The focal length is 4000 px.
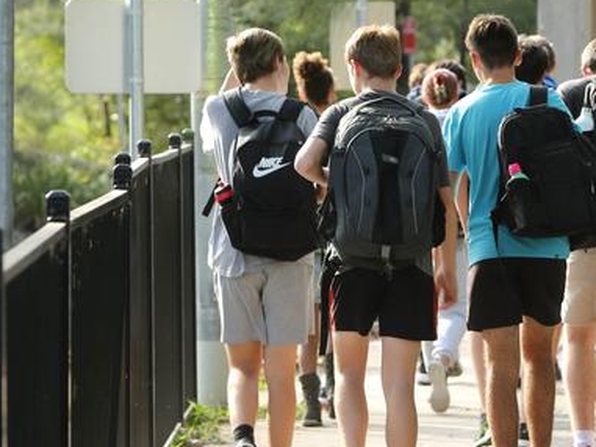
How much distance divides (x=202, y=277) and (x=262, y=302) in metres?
6.90

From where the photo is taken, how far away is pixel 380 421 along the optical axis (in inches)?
840

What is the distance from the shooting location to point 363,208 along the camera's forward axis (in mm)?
13764

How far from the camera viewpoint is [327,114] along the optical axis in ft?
47.3

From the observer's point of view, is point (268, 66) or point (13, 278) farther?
point (268, 66)

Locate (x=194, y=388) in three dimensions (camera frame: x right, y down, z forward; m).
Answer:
(-0.57, 0.91, 22.05)

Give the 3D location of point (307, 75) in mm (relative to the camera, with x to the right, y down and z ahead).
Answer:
(45, -714, 19322)

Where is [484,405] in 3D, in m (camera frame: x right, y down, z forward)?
(0.87, 0.85, 18.66)

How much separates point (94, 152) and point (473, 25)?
168ft

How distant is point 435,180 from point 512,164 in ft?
1.73

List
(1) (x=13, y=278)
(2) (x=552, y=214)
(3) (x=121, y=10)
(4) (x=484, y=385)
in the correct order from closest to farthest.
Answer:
1. (1) (x=13, y=278)
2. (2) (x=552, y=214)
3. (4) (x=484, y=385)
4. (3) (x=121, y=10)

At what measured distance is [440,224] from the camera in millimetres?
14464

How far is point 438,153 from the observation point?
46.5ft

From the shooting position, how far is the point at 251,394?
51.2ft

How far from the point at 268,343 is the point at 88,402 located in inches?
155

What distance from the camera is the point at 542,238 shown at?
14.8 metres

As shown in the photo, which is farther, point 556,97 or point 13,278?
point 556,97

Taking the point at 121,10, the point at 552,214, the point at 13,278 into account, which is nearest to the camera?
the point at 13,278

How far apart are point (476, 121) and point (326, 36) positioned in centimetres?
2298

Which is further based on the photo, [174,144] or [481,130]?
[174,144]

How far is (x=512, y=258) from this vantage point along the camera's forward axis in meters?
14.9

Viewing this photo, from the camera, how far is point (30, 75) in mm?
73044

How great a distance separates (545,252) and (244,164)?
1.20 metres
